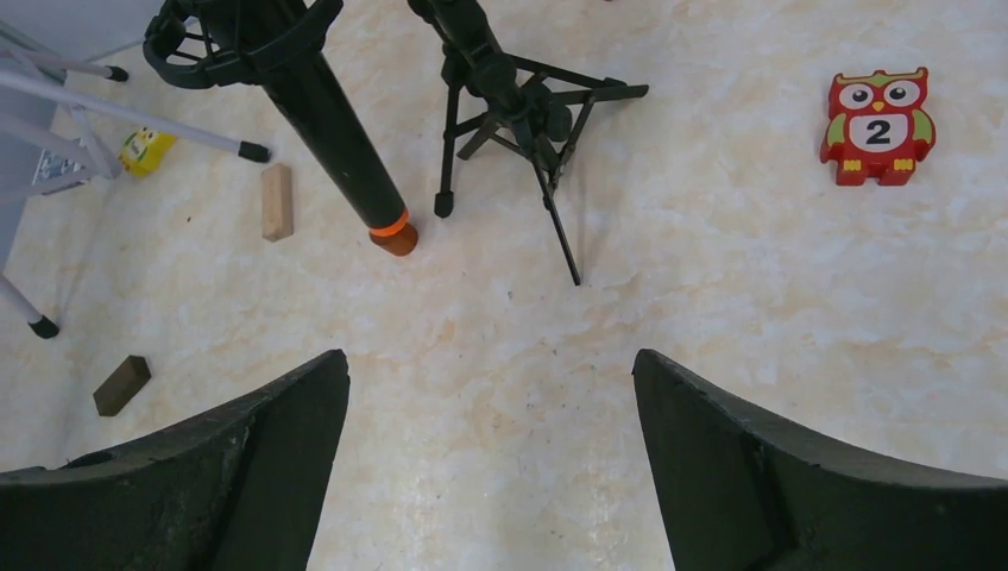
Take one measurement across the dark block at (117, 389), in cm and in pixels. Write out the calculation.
Real span ≈ 6.6 cm
Edges: (97, 411), (145, 361)
Span in the image = √((145 - 97)² + (411 - 361)²) = 69 px
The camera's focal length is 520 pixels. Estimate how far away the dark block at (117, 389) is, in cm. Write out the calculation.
Depth = focal length × real span / span in the image = 520 × 6.6 / 69 = 49.7 cm
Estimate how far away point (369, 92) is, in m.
0.506
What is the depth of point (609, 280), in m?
0.362
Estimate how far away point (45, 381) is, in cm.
57.7
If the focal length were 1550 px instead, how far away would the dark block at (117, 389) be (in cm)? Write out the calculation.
Depth = focal length × real span / span in the image = 1550 × 6.6 / 69 = 148.3 cm
